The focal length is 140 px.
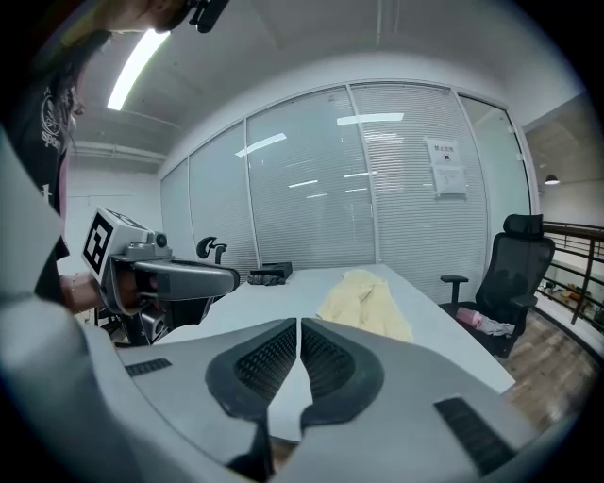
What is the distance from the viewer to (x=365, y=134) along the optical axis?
2.986ft

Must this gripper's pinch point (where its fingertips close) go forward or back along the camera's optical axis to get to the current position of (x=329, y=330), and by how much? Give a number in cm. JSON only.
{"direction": "back", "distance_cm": 2.3}

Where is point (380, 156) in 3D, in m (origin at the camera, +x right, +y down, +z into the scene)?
(0.601, -0.696, 0.912)

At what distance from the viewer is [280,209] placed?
122.1 cm

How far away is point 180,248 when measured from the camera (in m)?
1.80

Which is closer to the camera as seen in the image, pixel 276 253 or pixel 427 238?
pixel 427 238

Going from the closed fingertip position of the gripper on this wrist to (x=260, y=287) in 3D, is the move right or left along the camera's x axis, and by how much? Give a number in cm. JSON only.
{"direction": "left", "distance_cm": 24.6}

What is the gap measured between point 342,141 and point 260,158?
748 millimetres

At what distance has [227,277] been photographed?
129 millimetres

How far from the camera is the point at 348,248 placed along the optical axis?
3.602 ft

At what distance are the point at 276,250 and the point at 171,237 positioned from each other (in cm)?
201.4

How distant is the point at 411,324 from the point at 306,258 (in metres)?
0.93

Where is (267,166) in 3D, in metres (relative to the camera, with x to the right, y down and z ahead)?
(-0.324, -0.736, 1.194)

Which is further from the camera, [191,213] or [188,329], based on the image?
[191,213]

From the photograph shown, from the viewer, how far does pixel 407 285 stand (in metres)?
0.60

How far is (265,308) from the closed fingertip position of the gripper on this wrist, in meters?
0.55

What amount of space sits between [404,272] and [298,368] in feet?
3.54

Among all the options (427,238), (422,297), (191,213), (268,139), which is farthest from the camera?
(191,213)

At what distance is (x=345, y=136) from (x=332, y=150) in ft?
0.54

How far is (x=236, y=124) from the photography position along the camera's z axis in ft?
3.98

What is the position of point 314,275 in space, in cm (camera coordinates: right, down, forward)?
(8.0, 19.9, 94.0)

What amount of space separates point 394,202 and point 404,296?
2.423 feet

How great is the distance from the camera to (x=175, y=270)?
0.10 meters

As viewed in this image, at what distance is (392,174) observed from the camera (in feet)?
3.00

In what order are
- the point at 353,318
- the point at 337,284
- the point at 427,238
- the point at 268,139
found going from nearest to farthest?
the point at 353,318 → the point at 337,284 → the point at 427,238 → the point at 268,139

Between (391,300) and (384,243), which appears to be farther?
(384,243)

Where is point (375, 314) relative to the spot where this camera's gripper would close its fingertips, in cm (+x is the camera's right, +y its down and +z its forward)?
(24.7, 17.3, 31.1)
